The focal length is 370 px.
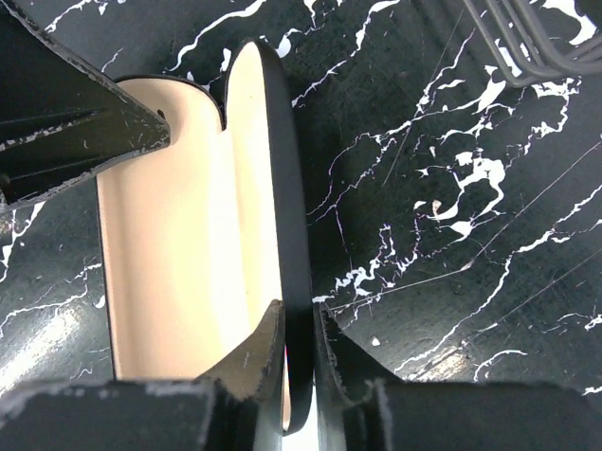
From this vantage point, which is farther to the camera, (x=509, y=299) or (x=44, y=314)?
(x=44, y=314)

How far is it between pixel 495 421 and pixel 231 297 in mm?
167

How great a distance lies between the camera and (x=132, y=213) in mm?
183

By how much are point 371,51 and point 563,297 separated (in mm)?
155

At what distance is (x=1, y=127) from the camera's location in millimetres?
127

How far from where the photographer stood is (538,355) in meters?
0.03

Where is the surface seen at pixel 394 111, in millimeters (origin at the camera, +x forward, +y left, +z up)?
(179, -45, 55)

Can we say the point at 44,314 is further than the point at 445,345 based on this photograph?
Yes

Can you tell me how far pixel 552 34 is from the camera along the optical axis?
0.16 metres

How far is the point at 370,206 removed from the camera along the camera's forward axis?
18.9cm

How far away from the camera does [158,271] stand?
7.28 inches

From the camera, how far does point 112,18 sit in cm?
19.0

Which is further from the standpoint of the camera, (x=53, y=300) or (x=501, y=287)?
(x=53, y=300)

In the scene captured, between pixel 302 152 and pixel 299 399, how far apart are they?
11.8cm

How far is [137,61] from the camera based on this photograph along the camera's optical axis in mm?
192

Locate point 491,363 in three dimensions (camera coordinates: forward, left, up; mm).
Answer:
(32, -17, -12)

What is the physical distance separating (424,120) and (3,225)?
0.25 meters

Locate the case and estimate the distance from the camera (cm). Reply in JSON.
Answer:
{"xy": [187, 234], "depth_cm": 19.0}
